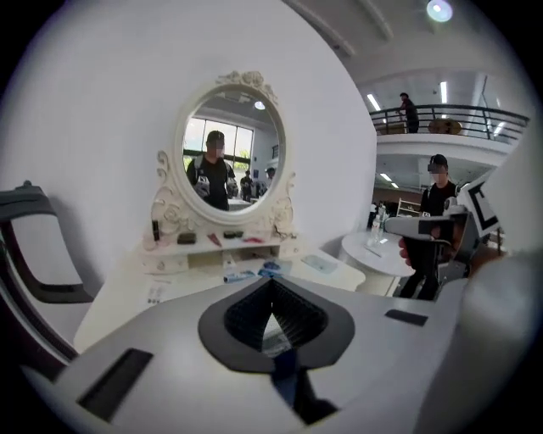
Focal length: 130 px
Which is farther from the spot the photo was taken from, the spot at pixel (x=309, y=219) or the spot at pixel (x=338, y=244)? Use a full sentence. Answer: Seen from the camera, of the spot at pixel (x=309, y=219) and the spot at pixel (x=338, y=244) the further one is the spot at pixel (x=338, y=244).
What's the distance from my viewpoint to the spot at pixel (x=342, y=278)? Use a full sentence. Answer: The camera's distance to the spot at pixel (x=342, y=278) comes out to 18.4 inches.
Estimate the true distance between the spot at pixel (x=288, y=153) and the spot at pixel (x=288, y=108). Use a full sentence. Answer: Going straight from the spot at pixel (x=288, y=153) to the spot at pixel (x=288, y=108) covers 10.1 inches.
